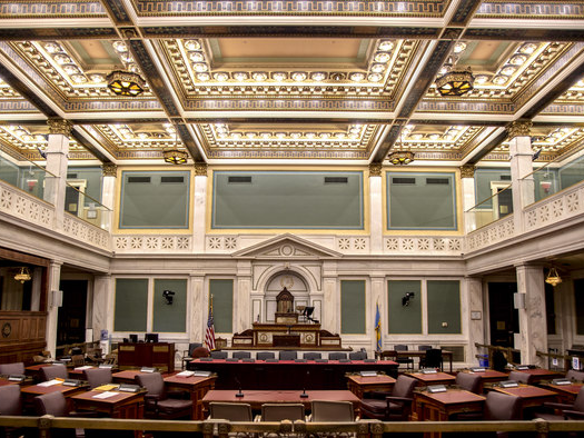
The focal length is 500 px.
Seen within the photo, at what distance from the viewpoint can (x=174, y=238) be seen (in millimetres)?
19067

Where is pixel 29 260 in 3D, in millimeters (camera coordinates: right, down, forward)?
(-6881, 1092, 13019)

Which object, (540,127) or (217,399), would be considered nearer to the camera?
(217,399)

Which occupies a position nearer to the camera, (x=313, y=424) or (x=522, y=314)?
(x=313, y=424)

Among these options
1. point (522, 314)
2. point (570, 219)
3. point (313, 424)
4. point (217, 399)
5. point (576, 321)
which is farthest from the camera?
point (576, 321)

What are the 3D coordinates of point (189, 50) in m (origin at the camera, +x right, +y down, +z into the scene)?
(-2.52, -4.15, 12.31)

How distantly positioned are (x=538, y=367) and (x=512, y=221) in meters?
4.32

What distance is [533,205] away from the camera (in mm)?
13391

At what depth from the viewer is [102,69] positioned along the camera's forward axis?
1328cm

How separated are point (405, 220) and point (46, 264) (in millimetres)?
12618

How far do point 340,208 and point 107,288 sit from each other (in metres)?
9.36

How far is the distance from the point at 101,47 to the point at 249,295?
9.79 metres

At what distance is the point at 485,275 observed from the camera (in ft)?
61.6

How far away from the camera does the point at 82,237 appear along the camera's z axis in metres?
16.1

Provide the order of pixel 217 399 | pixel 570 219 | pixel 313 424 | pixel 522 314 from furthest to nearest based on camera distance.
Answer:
pixel 522 314, pixel 570 219, pixel 217 399, pixel 313 424

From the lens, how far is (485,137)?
1729cm

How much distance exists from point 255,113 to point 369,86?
3439mm

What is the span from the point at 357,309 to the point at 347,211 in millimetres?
3747

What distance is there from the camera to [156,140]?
18.8 metres

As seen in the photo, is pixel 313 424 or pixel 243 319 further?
pixel 243 319

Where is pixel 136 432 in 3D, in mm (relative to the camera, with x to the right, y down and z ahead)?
(-2100, 2885, 6720)

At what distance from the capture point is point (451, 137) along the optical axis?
18.4 meters

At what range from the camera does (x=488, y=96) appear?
14.6m
